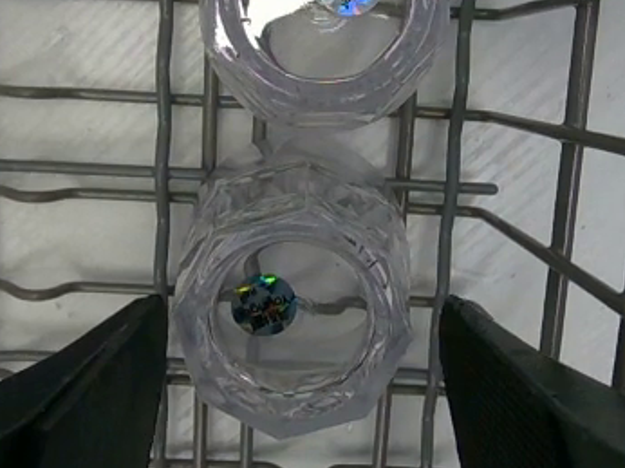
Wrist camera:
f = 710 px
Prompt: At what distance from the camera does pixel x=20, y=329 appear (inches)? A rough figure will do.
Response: 9

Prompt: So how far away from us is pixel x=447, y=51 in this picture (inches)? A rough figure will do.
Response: 8

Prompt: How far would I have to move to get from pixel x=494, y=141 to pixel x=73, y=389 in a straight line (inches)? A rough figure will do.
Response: 6

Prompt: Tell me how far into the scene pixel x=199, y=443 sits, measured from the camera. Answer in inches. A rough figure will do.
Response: 9

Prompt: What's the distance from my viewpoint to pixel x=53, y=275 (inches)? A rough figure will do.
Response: 8

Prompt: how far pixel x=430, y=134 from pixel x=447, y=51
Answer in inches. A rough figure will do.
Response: 1

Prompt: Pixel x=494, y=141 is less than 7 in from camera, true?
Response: nope

